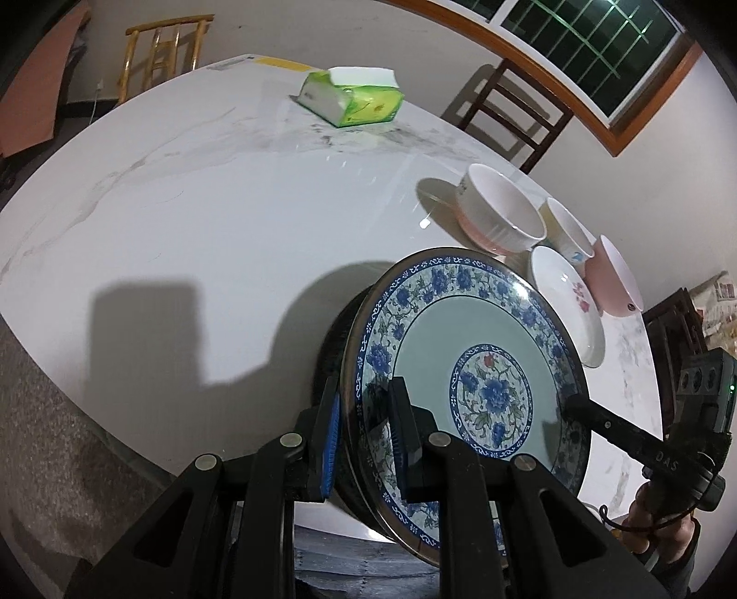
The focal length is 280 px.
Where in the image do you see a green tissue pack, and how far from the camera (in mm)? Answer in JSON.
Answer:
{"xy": [353, 98], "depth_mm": 294}

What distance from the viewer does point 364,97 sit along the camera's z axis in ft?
0.99

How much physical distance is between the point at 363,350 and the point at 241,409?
0.08 metres

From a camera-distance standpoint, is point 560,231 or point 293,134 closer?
point 293,134

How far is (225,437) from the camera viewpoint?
13.4cm

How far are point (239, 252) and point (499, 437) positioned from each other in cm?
21.6

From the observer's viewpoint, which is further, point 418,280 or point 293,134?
point 293,134

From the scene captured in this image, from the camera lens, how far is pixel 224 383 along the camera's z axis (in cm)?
14.8

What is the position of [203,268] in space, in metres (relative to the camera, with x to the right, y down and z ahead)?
(-0.115, -0.031, 0.174)

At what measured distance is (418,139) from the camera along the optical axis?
0.40 meters

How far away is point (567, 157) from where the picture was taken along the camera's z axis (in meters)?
0.90

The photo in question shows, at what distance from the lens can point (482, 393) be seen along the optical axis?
0.15m

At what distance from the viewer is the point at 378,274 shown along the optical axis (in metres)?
0.23

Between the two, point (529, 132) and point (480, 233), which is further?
point (529, 132)

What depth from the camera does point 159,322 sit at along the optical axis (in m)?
0.15

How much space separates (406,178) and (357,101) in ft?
0.43

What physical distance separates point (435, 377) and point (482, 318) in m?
0.06

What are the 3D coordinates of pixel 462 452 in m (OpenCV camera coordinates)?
(0.027, 0.039, 0.070)

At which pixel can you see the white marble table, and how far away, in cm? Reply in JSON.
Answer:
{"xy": [184, 221], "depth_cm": 18.4}

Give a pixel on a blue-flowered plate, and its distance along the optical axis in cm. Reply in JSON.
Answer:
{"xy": [465, 369], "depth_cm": 15.8}
